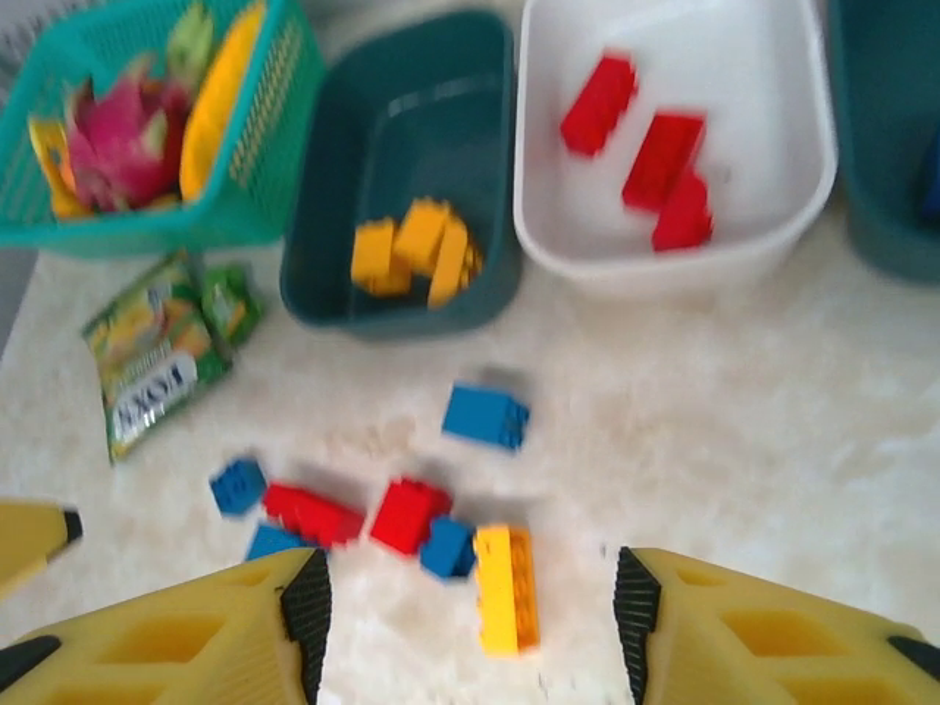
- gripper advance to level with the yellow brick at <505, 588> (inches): 6.0
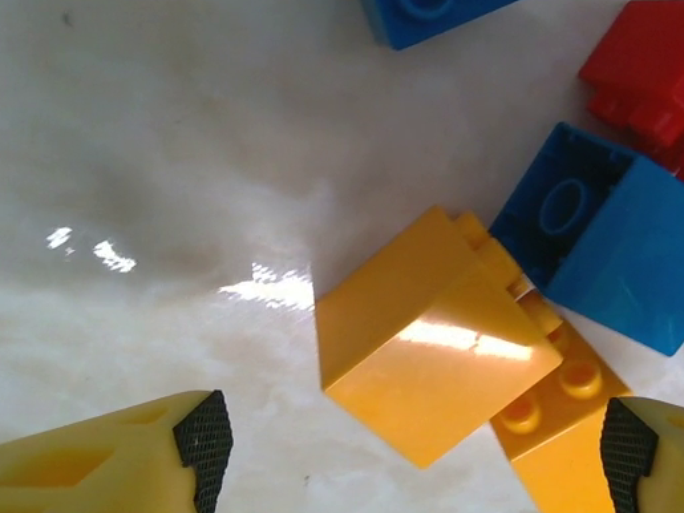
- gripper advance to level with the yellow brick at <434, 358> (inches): 0.4
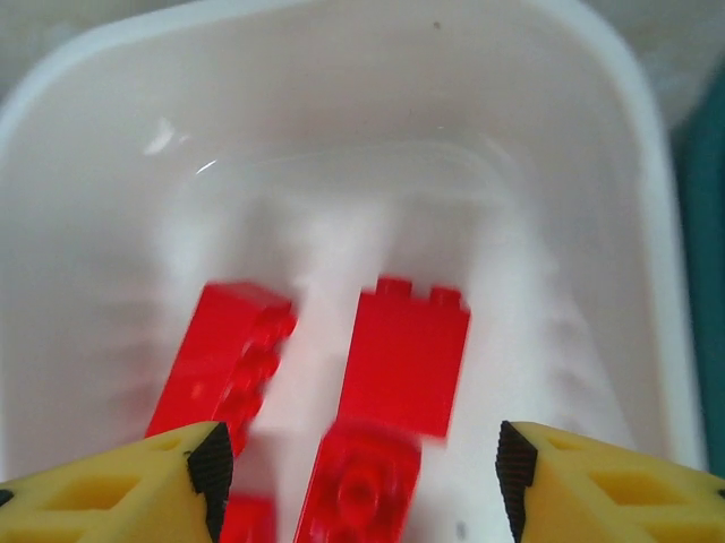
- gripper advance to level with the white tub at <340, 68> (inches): 2.4
